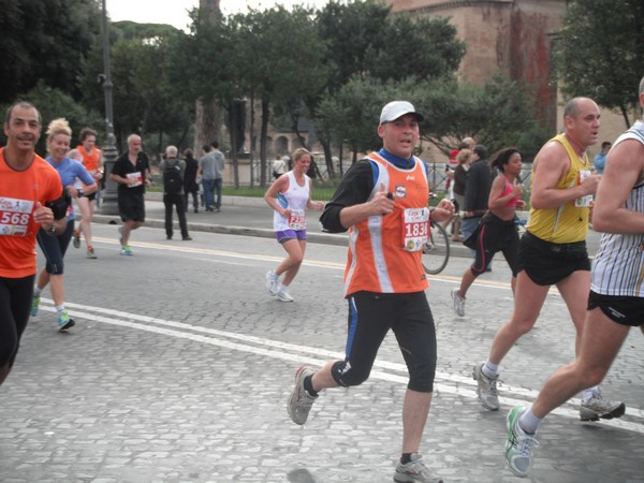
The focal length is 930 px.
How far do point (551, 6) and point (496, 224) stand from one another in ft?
157

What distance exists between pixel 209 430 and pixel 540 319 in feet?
15.3

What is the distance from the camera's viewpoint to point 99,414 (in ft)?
18.7

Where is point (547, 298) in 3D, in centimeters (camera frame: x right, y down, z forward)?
(252, 64, 1037)

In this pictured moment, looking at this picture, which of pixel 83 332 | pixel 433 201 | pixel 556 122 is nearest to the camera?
pixel 83 332

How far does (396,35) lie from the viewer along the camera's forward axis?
4281 centimetres

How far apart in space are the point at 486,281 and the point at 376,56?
32.3 m

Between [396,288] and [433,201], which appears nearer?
[396,288]

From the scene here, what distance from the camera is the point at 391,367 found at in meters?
6.91

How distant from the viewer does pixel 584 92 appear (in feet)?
86.6

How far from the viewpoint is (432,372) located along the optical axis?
14.8ft

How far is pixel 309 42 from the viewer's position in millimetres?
33062

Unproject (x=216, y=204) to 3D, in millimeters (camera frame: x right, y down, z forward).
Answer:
(-3057, -1071, 26922)

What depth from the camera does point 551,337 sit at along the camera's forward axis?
26.7 feet

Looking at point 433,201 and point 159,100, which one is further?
point 159,100

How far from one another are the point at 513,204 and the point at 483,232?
0.47 metres

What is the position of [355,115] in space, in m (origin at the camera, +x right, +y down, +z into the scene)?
(1.31, -4.90, 36.19)

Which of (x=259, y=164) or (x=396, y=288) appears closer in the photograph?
(x=396, y=288)

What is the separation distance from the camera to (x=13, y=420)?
559 centimetres

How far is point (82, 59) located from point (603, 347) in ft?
156

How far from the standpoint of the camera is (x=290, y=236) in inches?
406

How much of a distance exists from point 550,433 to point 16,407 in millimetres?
3286

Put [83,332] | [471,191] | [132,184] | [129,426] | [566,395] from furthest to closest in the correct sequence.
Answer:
[132,184]
[471,191]
[83,332]
[129,426]
[566,395]
